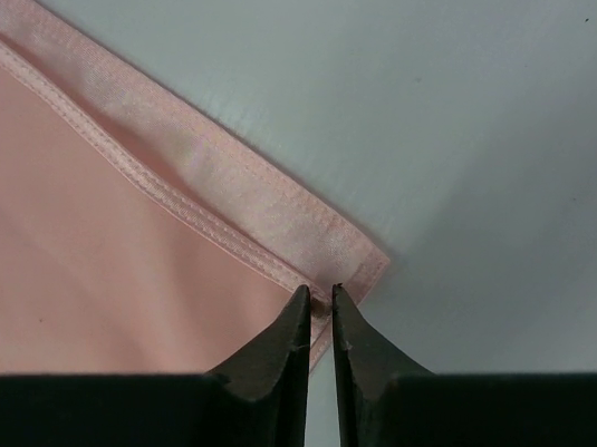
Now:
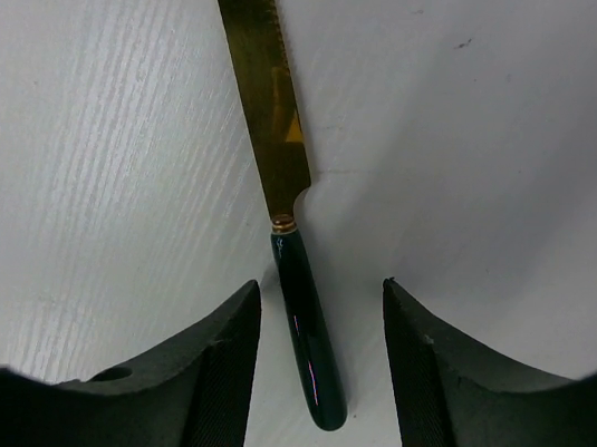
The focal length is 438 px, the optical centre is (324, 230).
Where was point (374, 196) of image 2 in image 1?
out of view
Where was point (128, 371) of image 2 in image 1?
on the gripper
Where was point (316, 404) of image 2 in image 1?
out of view
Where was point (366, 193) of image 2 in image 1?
out of view
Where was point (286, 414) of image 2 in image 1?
out of view
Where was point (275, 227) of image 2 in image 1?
out of view
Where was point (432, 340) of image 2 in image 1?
on the gripper
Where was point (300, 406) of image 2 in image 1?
out of view
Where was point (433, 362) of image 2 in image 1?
on the gripper
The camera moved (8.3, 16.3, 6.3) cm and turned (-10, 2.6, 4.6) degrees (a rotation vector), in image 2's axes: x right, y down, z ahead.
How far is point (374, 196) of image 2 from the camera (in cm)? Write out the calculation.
Same point in image 1: out of view, so can't triangulate
Estimated depth: about 14.5 cm
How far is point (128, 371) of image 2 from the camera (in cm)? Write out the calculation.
Same point in image 1: it moves with the camera, so can't triangulate
Estimated depth: about 8.1 cm
